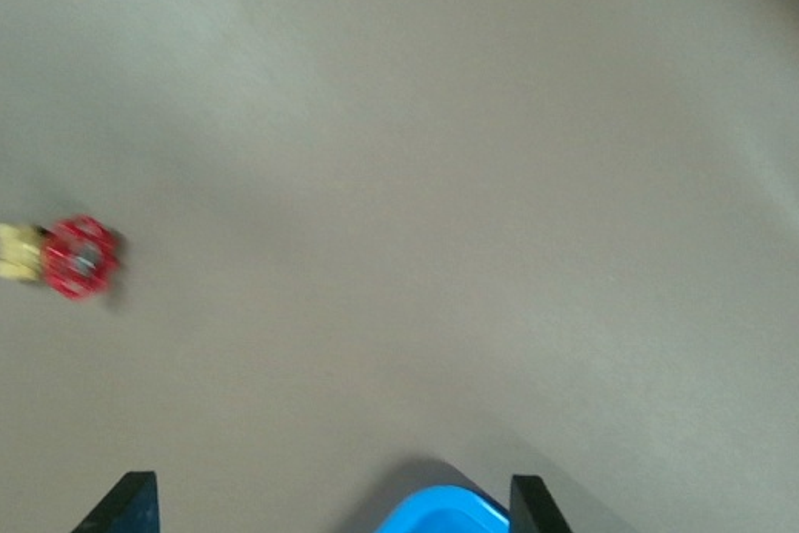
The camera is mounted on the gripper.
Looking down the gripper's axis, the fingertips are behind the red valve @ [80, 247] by 20 centimetres.
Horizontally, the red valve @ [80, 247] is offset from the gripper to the left.
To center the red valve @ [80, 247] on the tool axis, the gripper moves 17 centimetres to the left and 7 centimetres up.
